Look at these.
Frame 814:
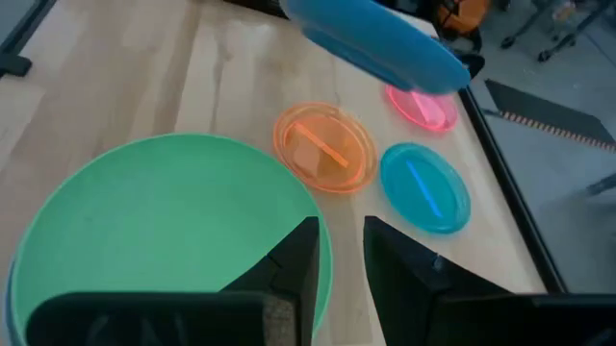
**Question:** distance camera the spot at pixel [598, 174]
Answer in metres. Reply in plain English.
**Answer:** Close to 2.47 metres.

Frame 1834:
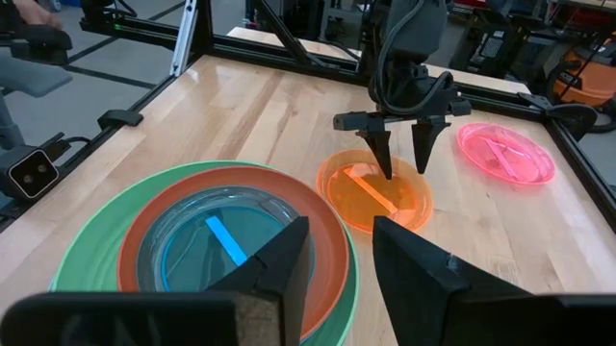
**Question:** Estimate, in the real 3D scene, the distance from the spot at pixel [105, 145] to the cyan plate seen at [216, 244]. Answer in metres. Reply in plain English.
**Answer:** Approximately 0.26 metres.

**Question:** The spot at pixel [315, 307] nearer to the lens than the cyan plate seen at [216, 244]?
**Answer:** Yes.

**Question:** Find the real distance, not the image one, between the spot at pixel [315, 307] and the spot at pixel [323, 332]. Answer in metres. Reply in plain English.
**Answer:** It's about 0.02 metres.

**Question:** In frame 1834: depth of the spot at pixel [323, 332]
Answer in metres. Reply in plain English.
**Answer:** It's roughly 0.25 metres from the lens.

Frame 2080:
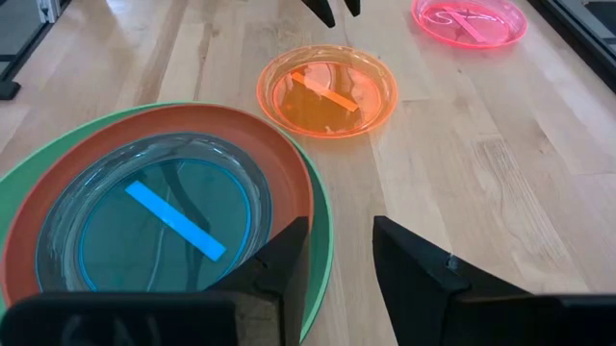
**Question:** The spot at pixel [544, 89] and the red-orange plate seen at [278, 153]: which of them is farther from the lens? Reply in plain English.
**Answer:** The spot at pixel [544, 89], it's more distant.

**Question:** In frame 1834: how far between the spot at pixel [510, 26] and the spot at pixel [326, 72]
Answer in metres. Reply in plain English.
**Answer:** Just about 2.52 metres.

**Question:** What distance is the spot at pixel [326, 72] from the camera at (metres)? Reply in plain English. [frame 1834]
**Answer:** 0.65 metres.

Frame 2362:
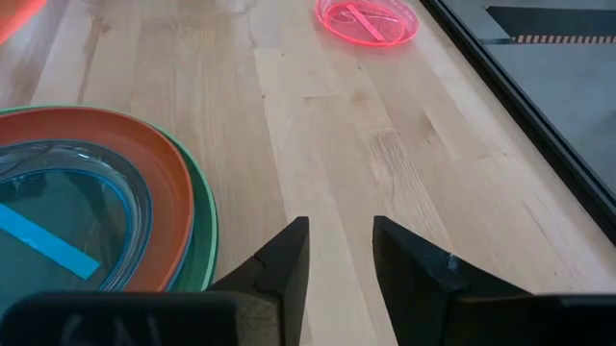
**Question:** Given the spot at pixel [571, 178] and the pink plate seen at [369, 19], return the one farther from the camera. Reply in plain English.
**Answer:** Probably the pink plate seen at [369, 19].

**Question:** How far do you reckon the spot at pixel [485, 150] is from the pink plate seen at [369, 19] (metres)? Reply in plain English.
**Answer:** 0.27 metres

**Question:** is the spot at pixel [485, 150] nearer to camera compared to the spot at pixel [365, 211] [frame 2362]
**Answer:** No.

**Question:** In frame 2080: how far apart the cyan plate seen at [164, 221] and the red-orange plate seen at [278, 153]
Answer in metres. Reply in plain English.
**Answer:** Straight line: 0.10 metres.

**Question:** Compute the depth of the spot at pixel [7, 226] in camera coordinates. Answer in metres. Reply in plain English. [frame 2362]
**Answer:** Roughly 0.21 metres from the viewpoint.

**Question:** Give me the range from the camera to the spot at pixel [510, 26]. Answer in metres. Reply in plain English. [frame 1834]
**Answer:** The camera is 2.41 metres from the spot at pixel [510, 26].

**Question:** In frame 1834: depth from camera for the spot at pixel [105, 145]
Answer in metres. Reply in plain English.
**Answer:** The depth is 0.43 metres.

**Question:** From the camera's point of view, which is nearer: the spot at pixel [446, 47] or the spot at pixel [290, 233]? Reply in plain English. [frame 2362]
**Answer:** The spot at pixel [290, 233] is nearer the lens.

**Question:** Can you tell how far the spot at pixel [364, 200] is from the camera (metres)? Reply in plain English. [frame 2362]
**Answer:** I'd say 0.29 metres.

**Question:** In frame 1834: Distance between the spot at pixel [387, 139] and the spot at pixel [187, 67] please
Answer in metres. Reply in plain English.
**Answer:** Roughly 0.44 metres in a straight line.

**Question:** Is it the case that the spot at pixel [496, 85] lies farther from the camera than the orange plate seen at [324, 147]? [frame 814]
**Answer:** Yes.

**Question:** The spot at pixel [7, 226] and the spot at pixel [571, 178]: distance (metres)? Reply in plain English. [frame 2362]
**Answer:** Roughly 0.49 metres in a straight line.

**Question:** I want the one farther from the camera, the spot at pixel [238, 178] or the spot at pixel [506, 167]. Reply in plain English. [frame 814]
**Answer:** I'd go with the spot at pixel [506, 167].

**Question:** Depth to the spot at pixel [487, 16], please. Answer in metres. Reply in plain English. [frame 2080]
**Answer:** Estimated at 0.46 metres.

